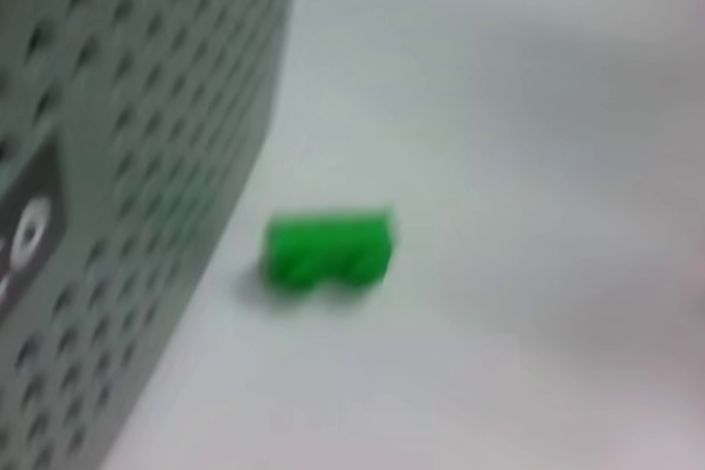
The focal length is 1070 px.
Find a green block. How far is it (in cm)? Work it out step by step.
Pixel: (343, 250)
Endpoints: (265, 255), (392, 249)
Size in pixels = √((392 - 265)² + (255 - 249)²) = 127 px
Actual size ≈ 3.1 cm
Distance = focal length · actual size / size in pixels = 1070 · 3.1 / 127 = 26.1 cm
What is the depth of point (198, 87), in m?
0.200
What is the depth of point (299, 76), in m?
0.326
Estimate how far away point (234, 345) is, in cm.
25.8
